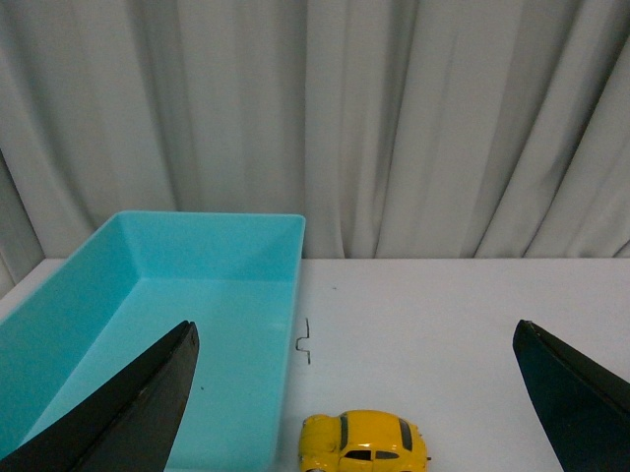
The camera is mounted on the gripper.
how do i move the hand so it points straight at the yellow beetle toy, left/right and up/down
Options: 3 cm right and 22 cm up | 3 cm left and 22 cm up | 3 cm right and 22 cm down | 3 cm left and 22 cm down

3 cm right and 22 cm down

How far ahead of the fingertips, in the direction they point, is the yellow beetle toy?
Options: 6 cm | 3 cm | 11 cm | 2 cm

11 cm

